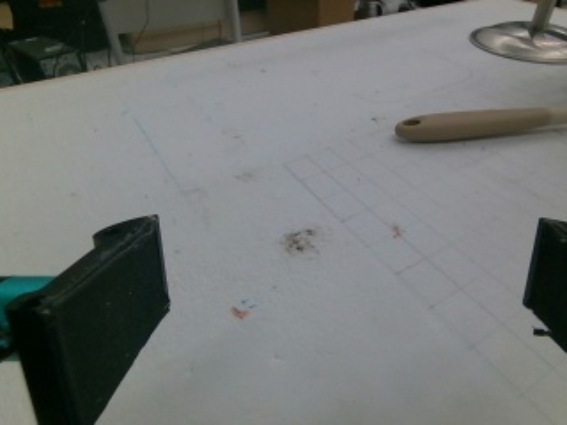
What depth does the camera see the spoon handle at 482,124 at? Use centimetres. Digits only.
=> 28.3
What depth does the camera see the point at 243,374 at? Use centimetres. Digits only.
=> 15.9
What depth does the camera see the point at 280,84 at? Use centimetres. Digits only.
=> 38.8
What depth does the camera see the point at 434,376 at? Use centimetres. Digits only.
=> 15.3
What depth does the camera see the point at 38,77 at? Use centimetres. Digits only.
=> 145.7
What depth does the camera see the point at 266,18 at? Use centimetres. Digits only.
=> 252.3
